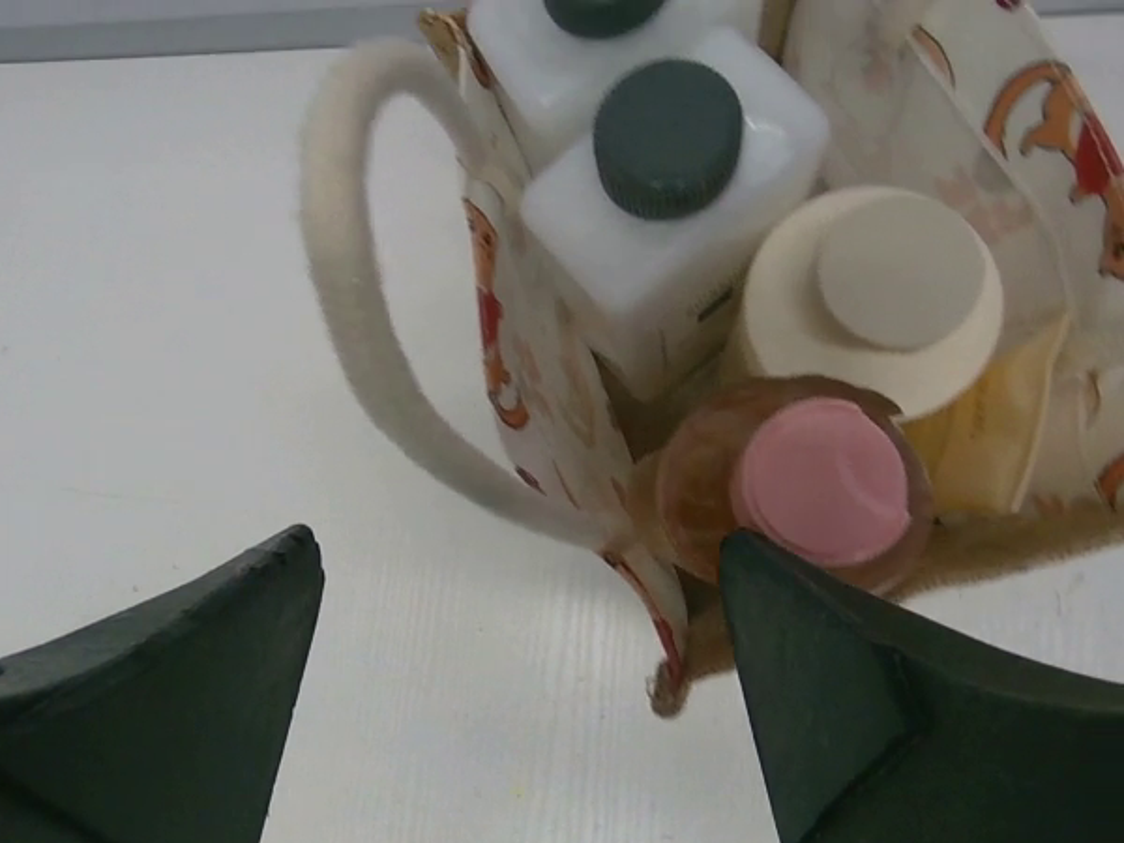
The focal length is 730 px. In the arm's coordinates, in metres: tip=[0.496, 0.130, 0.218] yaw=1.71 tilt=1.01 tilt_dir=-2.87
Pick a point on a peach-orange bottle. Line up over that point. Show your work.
Peach-orange bottle: pixel (800, 459)
Going straight down, the gripper lands at: (545, 540)
Offset right in the image ≈ 0.055 m
Offset up in the image ≈ 0.015 m
Image right, in the arm's axes = (cos(yaw), sin(yaw)) = (cos(1.71), sin(1.71)) = (-0.139, 0.990)
Image up, in the arm's axes = (-sin(yaw), cos(yaw)) = (-0.990, -0.139)
Move = offset right × image right + offset up × image up = 0.055 × (-0.139, 0.990) + 0.015 × (-0.990, -0.139) = (-0.022, 0.052) m
Goal = tip + move = (0.496, 0.130) + (-0.022, 0.052) = (0.474, 0.182) m
Distance to move = √((-0.022)² + 0.052²) = 0.056 m
Lined up before moving (within 0.02 m)? 0.056 ≥ 0.02, so no
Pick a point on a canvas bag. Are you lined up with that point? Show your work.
Canvas bag: pixel (572, 429)
Going straight down, the gripper lands at: (545, 540)
Offset right in the image ≈ -0.007 m (measured parallel to the ground, though from here the point appears right of the landing spot)
Offset up in the image ≈ 0.039 m
Image right, in the arm's axes = (cos(yaw), sin(yaw)) = (cos(1.71), sin(1.71)) = (-0.139, 0.990)
Image up, in the arm's axes = (-sin(yaw), cos(yaw)) = (-0.990, -0.139)
Move = offset right × image right + offset up × image up = -0.007 × (-0.139, 0.990) + 0.039 × (-0.990, -0.139) = (-0.038, -0.012) m
Goal = tip + move = (0.496, 0.130) + (-0.038, -0.012) = (0.458, 0.118) m
Distance to move = √((-0.038)² + (-0.012)²) = 0.040 m
Lined up (within 0.02 m)? 0.040 ≥ 0.02, so no
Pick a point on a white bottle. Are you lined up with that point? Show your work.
White bottle: pixel (650, 214)
Going straight down, the gripper lands at: (545, 540)
Offset right in the image ≈ 0.026 m
Offset up in the image ≈ 0.079 m
Image right, in the arm's axes = (cos(yaw), sin(yaw)) = (cos(1.71), sin(1.71)) = (-0.139, 0.990)
Image up, in the arm's axes = (-sin(yaw), cos(yaw)) = (-0.990, -0.139)
Move = offset right × image right + offset up × image up = 0.026 × (-0.139, 0.990) + 0.079 × (-0.990, -0.139) = (-0.082, 0.015) m
Goal = tip + move = (0.496, 0.130) + (-0.082, 0.015) = (0.414, 0.145) m
Distance to move = √((-0.082)² + 0.015²) = 0.083 m
Lined up (within 0.02 m)? 0.083 ≥ 0.02, so no
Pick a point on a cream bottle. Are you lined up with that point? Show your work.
Cream bottle: pixel (872, 289)
Going straight down, the gripper lands at: (545, 540)
Offset right in the image ≈ 0.080 m
Offset up in the image ≈ 0.061 m
Image right, in the arm's axes = (cos(yaw), sin(yaw)) = (cos(1.71), sin(1.71)) = (-0.139, 0.990)
Image up, in the arm's axes = (-sin(yaw), cos(yaw)) = (-0.990, -0.139)
Move = offset right × image right + offset up × image up = 0.080 × (-0.139, 0.990) + 0.061 × (-0.990, -0.139) = (-0.072, 0.071) m
Goal = tip + move = (0.496, 0.130) + (-0.072, 0.071) = (0.424, 0.201) m
Distance to move = √((-0.072)² + 0.071²) = 0.101 m
Lined up (within 0.02 m)? 0.101 ≥ 0.02, so no
